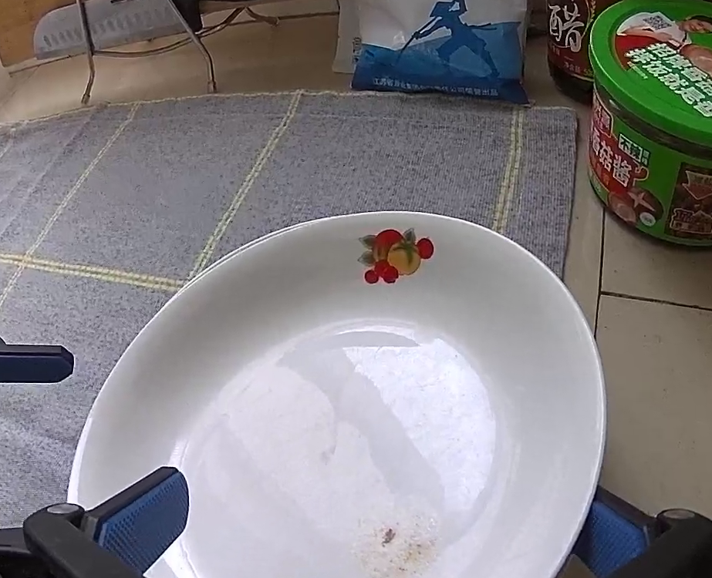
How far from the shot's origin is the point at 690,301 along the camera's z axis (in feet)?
0.719

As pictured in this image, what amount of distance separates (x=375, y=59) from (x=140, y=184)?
0.168 m

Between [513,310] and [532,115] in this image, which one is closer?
[513,310]

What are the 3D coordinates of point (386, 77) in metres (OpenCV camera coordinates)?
(0.018, -0.131, 0.337)

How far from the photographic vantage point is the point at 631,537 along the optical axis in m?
0.087

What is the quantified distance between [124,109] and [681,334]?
1.363 ft

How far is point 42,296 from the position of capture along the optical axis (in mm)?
314

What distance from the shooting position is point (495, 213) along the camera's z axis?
268mm

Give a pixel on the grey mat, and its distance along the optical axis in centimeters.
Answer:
[208,162], 34.6 centimeters

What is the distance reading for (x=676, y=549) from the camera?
0.069m

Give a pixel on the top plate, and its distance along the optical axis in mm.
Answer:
[342, 399], 169 mm

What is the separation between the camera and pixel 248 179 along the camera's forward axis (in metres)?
0.325

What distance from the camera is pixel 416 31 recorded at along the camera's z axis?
30.7 cm

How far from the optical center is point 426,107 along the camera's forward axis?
326 millimetres

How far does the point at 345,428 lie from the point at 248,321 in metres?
0.048

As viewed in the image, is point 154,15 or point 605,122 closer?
point 605,122

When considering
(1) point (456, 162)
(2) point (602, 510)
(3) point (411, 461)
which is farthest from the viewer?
(1) point (456, 162)

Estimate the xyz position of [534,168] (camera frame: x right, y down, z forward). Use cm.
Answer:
(9.0, -6.3, 28.0)

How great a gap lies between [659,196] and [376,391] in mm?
151
